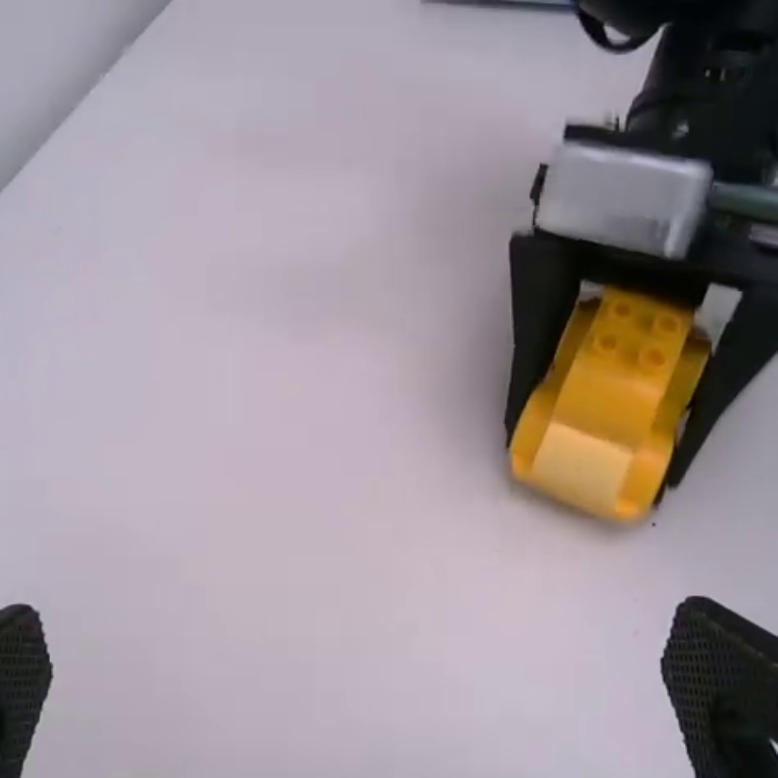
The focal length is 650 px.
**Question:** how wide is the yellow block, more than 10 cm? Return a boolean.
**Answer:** false

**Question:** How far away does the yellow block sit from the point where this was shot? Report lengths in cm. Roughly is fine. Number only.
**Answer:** 23

